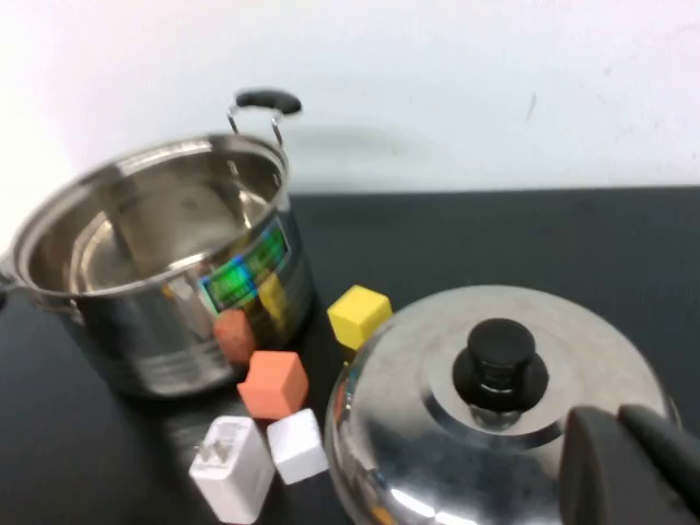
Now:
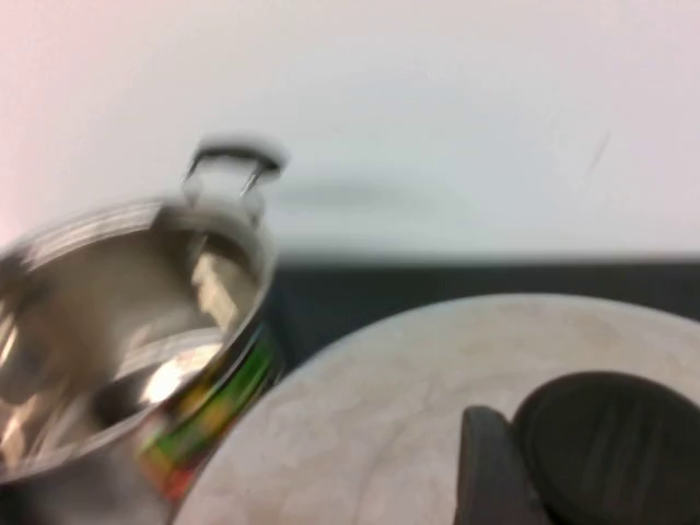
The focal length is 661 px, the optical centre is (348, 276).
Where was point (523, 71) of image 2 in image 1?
[465, 22]
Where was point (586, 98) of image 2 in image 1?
[512, 43]
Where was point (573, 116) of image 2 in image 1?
[503, 56]
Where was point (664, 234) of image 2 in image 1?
[574, 149]
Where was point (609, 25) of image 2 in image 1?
out of view
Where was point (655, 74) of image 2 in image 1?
[560, 24]
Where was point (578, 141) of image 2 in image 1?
[507, 76]
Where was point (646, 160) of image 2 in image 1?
[558, 90]
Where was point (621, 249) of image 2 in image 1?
[543, 162]
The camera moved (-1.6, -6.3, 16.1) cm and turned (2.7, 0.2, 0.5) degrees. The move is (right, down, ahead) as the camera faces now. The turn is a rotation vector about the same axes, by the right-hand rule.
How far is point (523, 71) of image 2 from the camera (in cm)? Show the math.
Match in image 1: (465, 22)
Lens distortion: small
Corrected for the turn = (465, 22) rotated by (-2.7, -0.2, -0.5) degrees = (459, 56)
Disparity in x = 459 - 523 = -64 px
Pixels from centre = 459 - 348 = 111 px
Depth = (focal length * move right - pixels from centre * move ahead) / disparity = (661 * (-1.6) - 111 * 16.1) / (-64) = (-1057.6 - 1787.1) / (-64) = -2844.7 / (-64) = 44.4 cm
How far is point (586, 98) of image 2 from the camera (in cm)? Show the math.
Match in image 1: (512, 43)
Lens distortion: small
Corrected for the turn = (512, 43) rotated by (-2.7, -0.2, -0.5) degrees = (505, 76)
Disparity in x = 505 - 586 = -81 px
Pixels from centre = 505 - 348 = 157 px
Depth = (focal length * move right - pixels from centre * move ahead) / disparity = (661 * (-1.6) - 157 * 16.1) / (-81) = (-1057.6 - 2527.7) / (-81) = -3585.3 / (-81) = 44.3 cm
